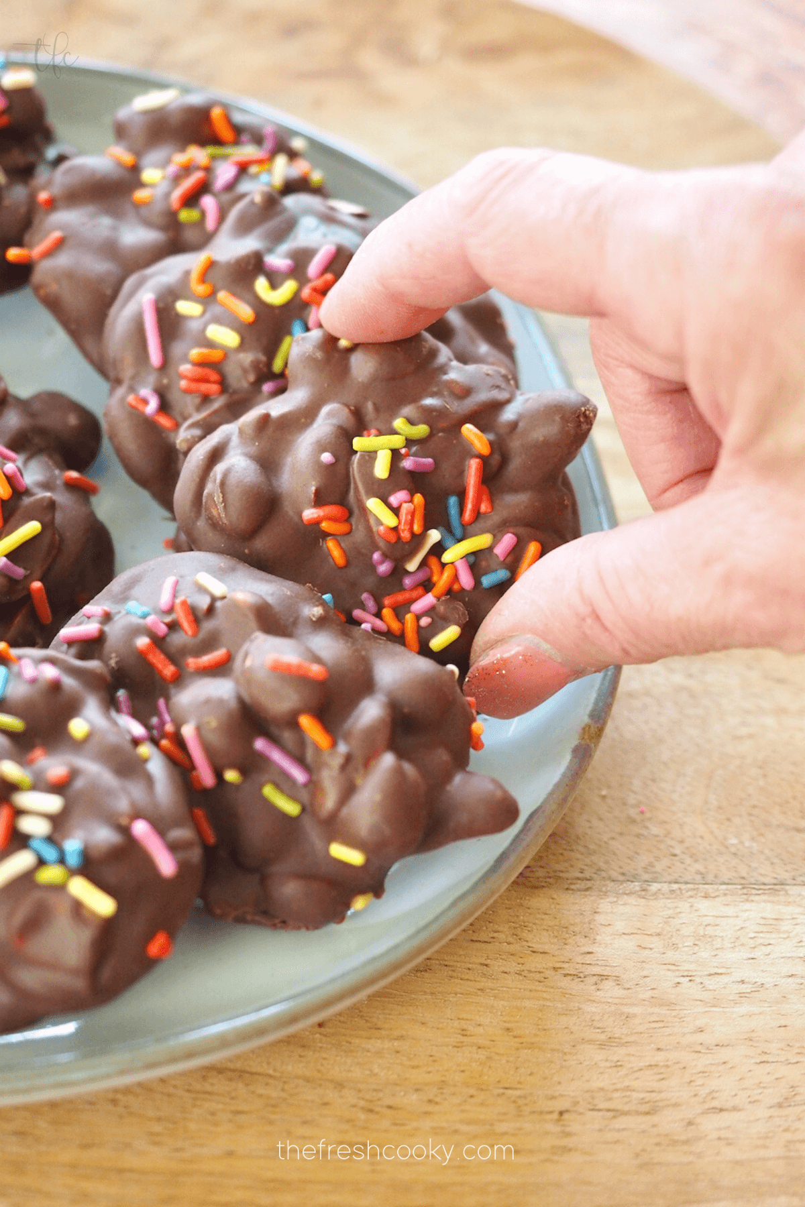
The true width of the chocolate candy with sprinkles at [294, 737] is six centimetres.
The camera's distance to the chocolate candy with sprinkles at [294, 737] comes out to twenty-four centimetres.
